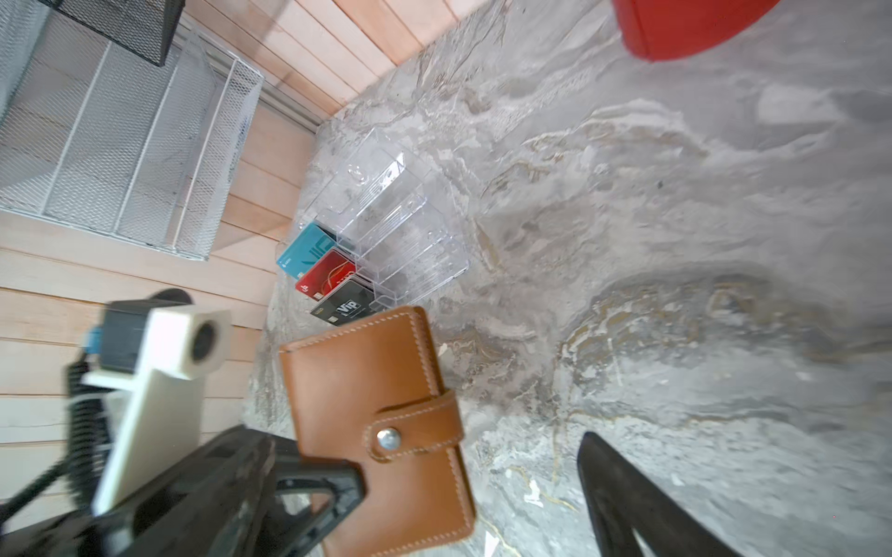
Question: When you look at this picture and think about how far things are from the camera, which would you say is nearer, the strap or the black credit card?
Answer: The strap

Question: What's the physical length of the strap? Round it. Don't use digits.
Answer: Five centimetres

